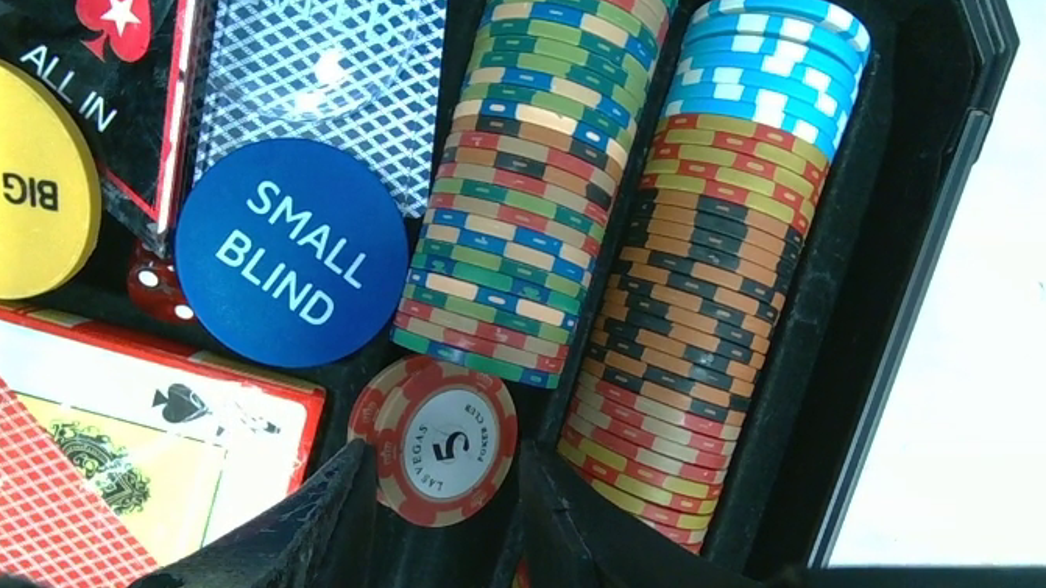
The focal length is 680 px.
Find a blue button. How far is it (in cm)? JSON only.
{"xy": [292, 245], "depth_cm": 14.3}
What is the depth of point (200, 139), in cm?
13.8
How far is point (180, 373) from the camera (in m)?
0.147
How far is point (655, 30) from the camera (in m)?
0.138
